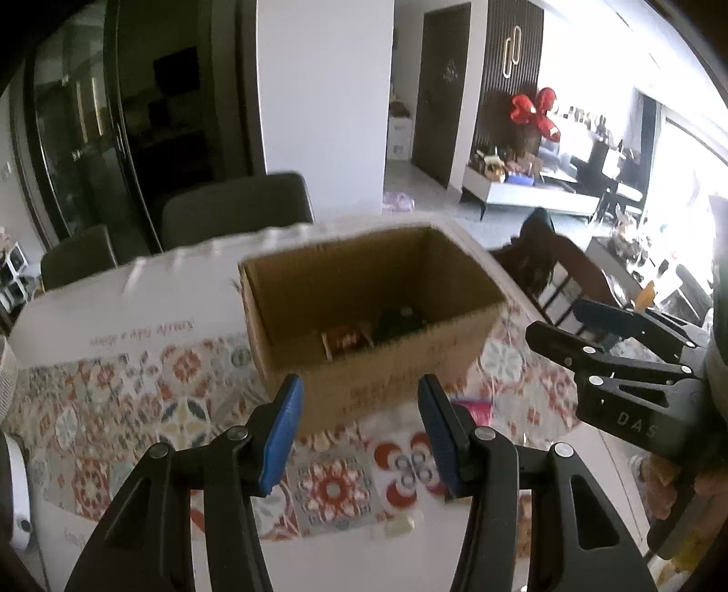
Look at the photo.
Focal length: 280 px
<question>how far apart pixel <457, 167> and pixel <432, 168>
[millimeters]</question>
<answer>roughly 538 millimeters</answer>
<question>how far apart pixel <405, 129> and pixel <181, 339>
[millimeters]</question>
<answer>roughly 3486 millimeters</answer>
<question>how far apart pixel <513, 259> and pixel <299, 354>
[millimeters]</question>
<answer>roughly 595 millimeters</answer>
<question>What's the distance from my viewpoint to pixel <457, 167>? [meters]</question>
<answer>I'd say 2.322 meters.</answer>
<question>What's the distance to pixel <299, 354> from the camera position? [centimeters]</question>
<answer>Somewhere near 35.6 centimeters.</answer>
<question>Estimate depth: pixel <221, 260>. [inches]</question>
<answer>Roughly 20.3 inches.</answer>
